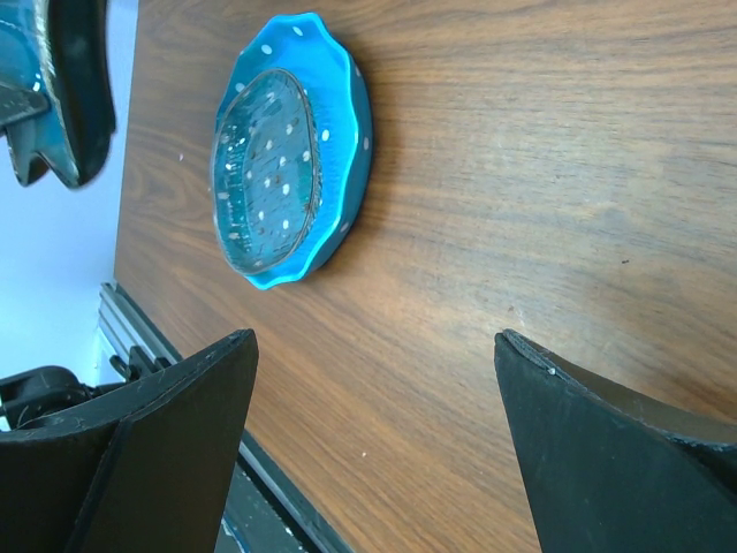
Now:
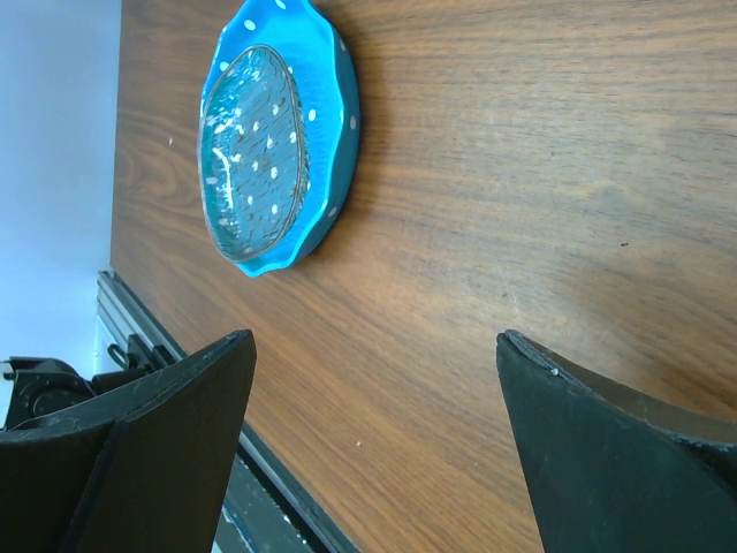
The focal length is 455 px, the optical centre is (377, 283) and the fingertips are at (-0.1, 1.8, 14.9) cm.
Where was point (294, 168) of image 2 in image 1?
[307, 185]
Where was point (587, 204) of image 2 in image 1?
[590, 224]
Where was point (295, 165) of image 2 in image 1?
[308, 182]
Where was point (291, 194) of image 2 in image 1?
[303, 210]
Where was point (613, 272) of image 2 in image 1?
[614, 287]
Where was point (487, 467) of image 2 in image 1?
[492, 475]
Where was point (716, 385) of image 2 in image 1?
[713, 394]
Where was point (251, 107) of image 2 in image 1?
[265, 127]
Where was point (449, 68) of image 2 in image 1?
[459, 95]
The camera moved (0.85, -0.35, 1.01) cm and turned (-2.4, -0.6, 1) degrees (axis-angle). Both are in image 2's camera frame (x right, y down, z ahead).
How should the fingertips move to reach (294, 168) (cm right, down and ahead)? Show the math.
Match in image 1: (307, 185)
Lens distortion: small
With the camera's turn undone = (307, 185) rotated by (2.4, 0.6, -1) degrees = (309, 166)
Disparity in x = 309 − 294 = 15 px
Pixels from centre = 309 − 377 = -68 px
Depth = (focal length × move right − pixels from centre × move ahead) ÷ disparity = (455 × 0.85 − (-68) × 1.01) ÷ 15 = (386.75 − (-68.68)) ÷ 15 = 455.43 ÷ 15 = 30.4 cm
Right of the camera = (x − centre x) × depth ÷ focal length = (294 − 377) × 30.4 ÷ 455 = -5.5 cm
Down from the camera = (y − centre y) × depth ÷ focal length = (168 − 283) × 30.4 ÷ 455 = -7.7 cm
From the fingertips = (right, down, depth) − fingertips = (-5.5, -7.7, 30.4) − (-0.1, 1.8, 14.9) = (-5.4, -9.5, 15.5) cm
Is that point where the fingertips would close? no
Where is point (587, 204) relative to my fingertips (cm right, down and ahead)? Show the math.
Match in image 1: (590, 224)
Lens distortion: small
With the camera's turn undone = (590, 224) rotated by (2.4, 0.6, -1) degrees = (596, 200)
Disparity in x = 596 − 587 = 9 px, too small to triangulate
Depth by eye ≈ 18.3 cm
Right of the camera = (x − centre x) × depth ÷ focal length = (587 − 377) × 18.3 ÷ 455 = 8.4 cm
Down from the camera = (y − centre y) × depth ÷ focal length = (204 − 283) × 18.3 ÷ 455 = -3.2 cm
From the fingertips = (right, down, depth) − fingertips = (8.4, -3.2, 18.3) − (-0.1, 1.8, 14.9) = (8.5, -5.0, 3.4) cm
Is that point where the fingertips would close? no
